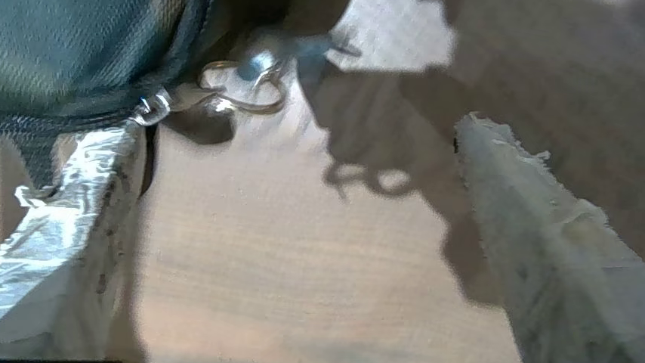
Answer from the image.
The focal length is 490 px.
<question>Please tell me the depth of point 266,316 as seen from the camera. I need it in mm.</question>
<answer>361 millimeters</answer>
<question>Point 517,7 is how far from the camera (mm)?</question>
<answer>283 millimeters</answer>
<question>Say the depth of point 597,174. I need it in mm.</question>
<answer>309 millimeters</answer>
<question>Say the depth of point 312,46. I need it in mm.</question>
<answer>290 millimeters</answer>
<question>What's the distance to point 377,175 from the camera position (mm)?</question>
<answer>318 millimeters</answer>
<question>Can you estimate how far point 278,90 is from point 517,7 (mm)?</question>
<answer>143 millimeters</answer>
